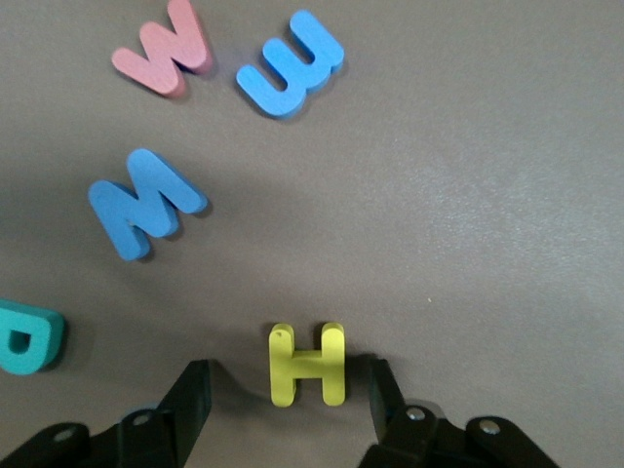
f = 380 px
Does the surface at (166,99) sit beyond the 200 millimeters mark from the camera? True or false? False
Check whether the distance from the camera to the surface at (539,441) exceeds 93 millimeters. True or false? True
The surface at (318,412) — depth? ~157 millimeters
What's the z-distance of the surface at (346,427) from the camera? ~157 millimeters
Distance of the surface at (539,441) relative to the surface at (0,197)? ~243 millimeters
What distance separates the surface at (565,284) from the camera? ~152 millimeters
How far does the camera sit from the surface at (537,370)? ~154 millimeters
